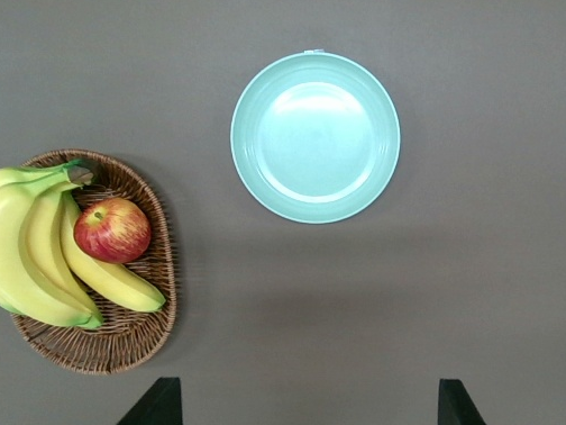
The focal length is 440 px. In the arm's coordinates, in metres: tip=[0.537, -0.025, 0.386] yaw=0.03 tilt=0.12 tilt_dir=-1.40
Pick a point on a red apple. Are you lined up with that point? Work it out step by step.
Red apple: at (112, 229)
Spot straight below the gripper: (325, 210)
Offset right in the image ≈ -0.229 m
Offset up in the image ≈ -0.003 m
Image right, in the arm's axes = (cos(yaw), sin(yaw)) = (cos(0.03), sin(0.03)) = (1.000, 0.030)
Image up, in the arm's axes = (-sin(yaw), cos(yaw)) = (-0.030, 1.000)
Move = offset right · image right + offset up · image up = -0.229 · (1.000, 0.030) + (-0.003) · (-0.030, 1.000) = (-0.229, -0.010) m
Goal = tip + move = (0.537, -0.025) + (-0.229, -0.010) = (0.308, -0.035) m
Length of the move = √((-0.229)² + (-0.010)²) = 0.229 m
Lined up (within 0.02 m)? 0.229 ≥ 0.02, so no
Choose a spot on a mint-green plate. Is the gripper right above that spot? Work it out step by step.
Mint-green plate: at (315, 127)
Spot straight below the gripper: (325, 210)
Offset right in the image ≈ -0.009 m
Offset up in the image ≈ 0.099 m
Image right, in the arm's axes = (cos(yaw), sin(yaw)) = (cos(0.03), sin(0.03)) = (1.000, 0.030)
Image up, in the arm's axes = (-sin(yaw), cos(yaw)) = (-0.030, 1.000)
Move = offset right · image right + offset up · image up = -0.009 · (1.000, 0.030) + 0.099 · (-0.030, 1.000) = (-0.012, 0.099) m
Goal = tip + move = (0.537, -0.025) + (-0.012, 0.099) = (0.525, 0.074) m
Length of the move = √((-0.012)² + 0.099²) = 0.100 m
Lined up (within 0.02 m)? 0.100 ≥ 0.02, so no
